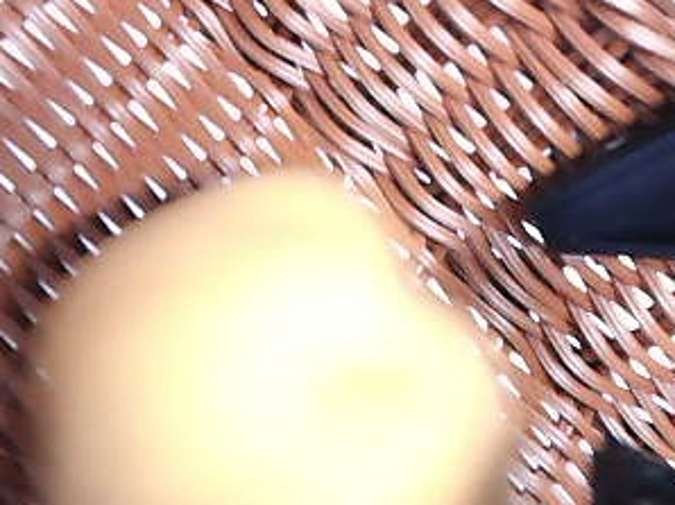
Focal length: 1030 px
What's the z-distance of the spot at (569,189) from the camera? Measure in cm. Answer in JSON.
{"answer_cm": 19.5}

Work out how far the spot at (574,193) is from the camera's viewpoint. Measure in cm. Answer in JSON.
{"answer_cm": 19.4}

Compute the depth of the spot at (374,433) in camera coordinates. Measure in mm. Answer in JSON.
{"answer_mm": 156}

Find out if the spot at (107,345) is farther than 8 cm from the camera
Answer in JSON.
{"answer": true}

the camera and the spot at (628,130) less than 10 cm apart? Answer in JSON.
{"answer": false}

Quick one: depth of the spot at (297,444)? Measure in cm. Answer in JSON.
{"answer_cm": 15.3}

